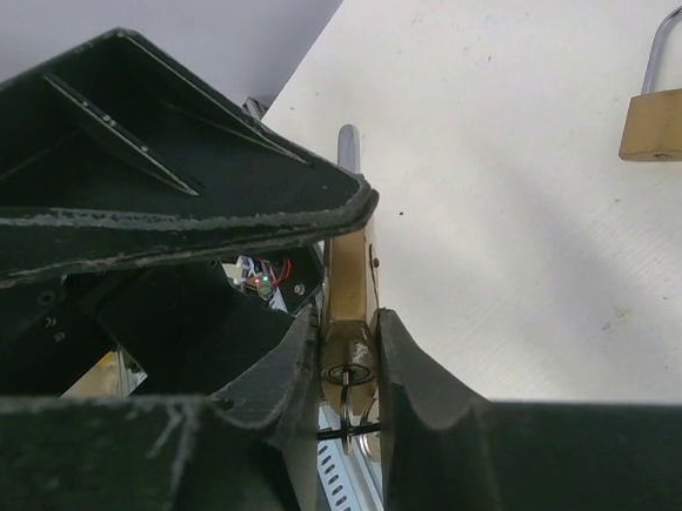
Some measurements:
Looking at the point at (55, 88) and the point at (455, 120), what sits nearer the lens is the point at (55, 88).
Given the point at (184, 81) and the point at (332, 136), the farther one from the lens is the point at (332, 136).
The photo places the point at (122, 11) at a depth of 62.7 centimeters.
The direct distance between the point at (455, 120) and the point at (332, 136) works out to 18.7 centimeters.
Between the point at (418, 55) and the point at (58, 315), the one more in the foreground is the point at (58, 315).
